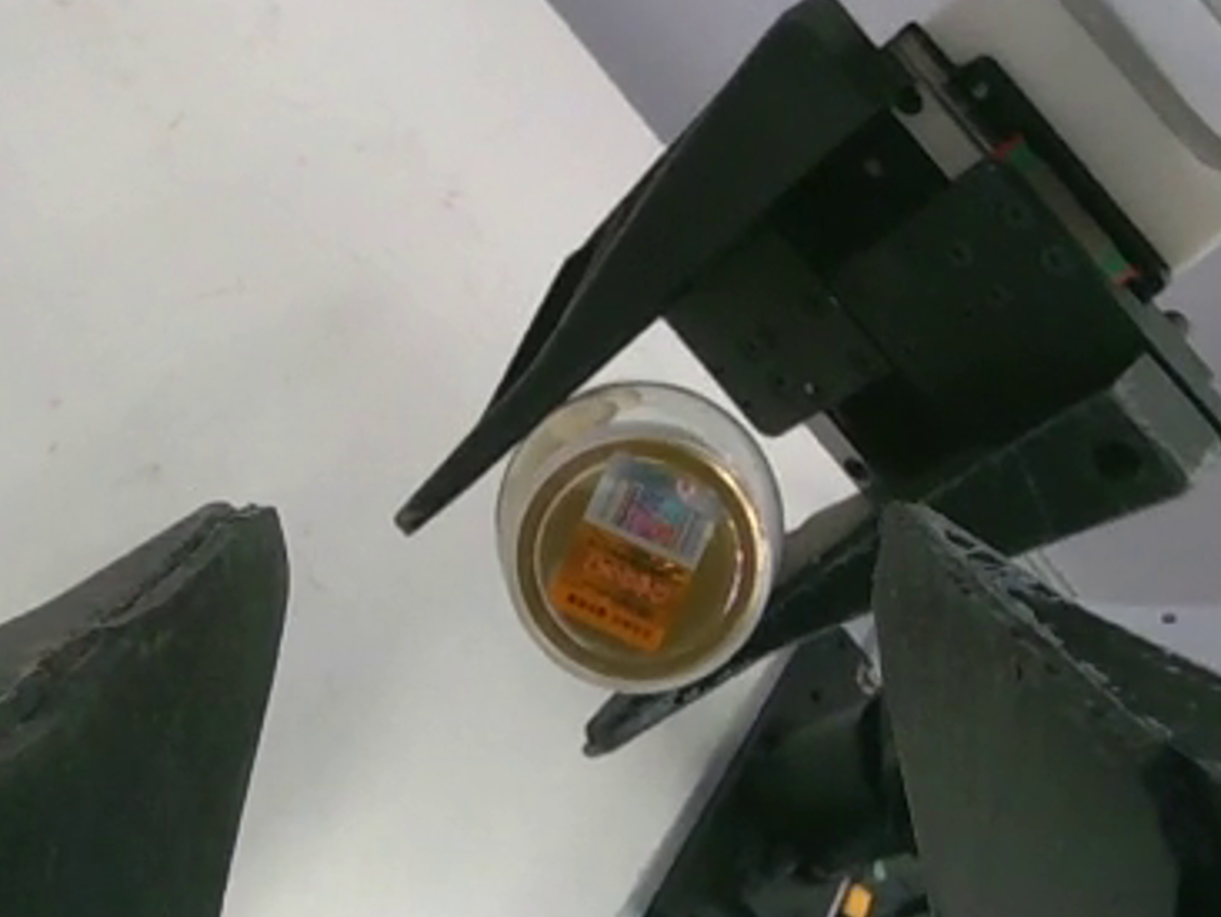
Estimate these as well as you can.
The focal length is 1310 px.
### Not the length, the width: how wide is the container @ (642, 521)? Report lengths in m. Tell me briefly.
The true width of the container @ (642, 521) is 0.042 m.

